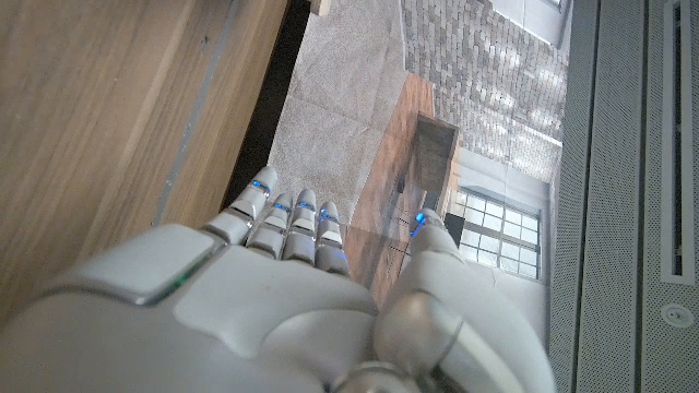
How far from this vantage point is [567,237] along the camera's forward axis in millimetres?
1220

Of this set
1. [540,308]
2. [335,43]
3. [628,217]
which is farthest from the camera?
[628,217]

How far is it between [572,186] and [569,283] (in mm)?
476

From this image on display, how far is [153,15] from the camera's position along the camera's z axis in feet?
0.59

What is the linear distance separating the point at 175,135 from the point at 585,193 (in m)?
1.71

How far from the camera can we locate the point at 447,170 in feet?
2.00

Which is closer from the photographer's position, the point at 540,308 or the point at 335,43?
the point at 335,43

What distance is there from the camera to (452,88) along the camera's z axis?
2.098ft

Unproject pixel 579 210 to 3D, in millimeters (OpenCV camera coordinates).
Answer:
(1182, 36, 1221)

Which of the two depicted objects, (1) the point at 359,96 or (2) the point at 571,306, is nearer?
(1) the point at 359,96

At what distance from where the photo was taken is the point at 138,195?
0.22m

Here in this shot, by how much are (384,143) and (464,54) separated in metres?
0.35

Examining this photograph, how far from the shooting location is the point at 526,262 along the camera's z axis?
64.8 cm

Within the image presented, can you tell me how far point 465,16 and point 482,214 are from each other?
51.0 centimetres

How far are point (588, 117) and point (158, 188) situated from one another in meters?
1.91

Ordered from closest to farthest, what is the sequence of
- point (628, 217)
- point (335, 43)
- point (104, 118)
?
point (104, 118) → point (335, 43) → point (628, 217)

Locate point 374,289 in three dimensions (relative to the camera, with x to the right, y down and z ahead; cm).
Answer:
(6.5, 17.9, 53.4)

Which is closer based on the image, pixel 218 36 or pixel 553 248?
pixel 218 36

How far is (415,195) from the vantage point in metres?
0.58

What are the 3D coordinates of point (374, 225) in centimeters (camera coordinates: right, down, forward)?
(6.6, 4.8, 54.7)

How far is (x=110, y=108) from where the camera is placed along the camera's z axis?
0.17 meters

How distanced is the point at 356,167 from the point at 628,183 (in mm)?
1376

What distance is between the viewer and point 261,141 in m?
0.53
